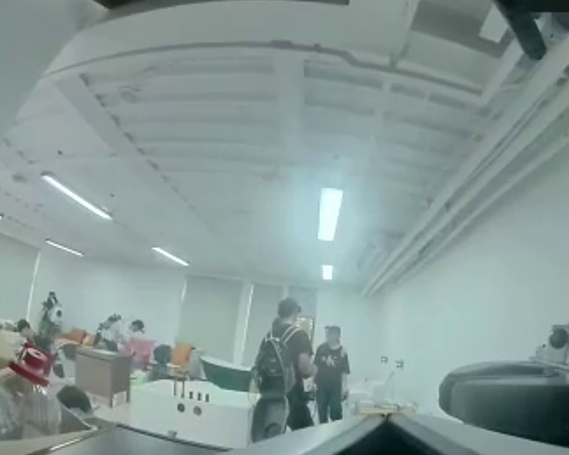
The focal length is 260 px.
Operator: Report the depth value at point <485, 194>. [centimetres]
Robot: 165.5
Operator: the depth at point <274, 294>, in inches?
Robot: 181.9
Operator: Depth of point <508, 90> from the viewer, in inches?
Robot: 45.8
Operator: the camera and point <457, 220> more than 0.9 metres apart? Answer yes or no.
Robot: yes
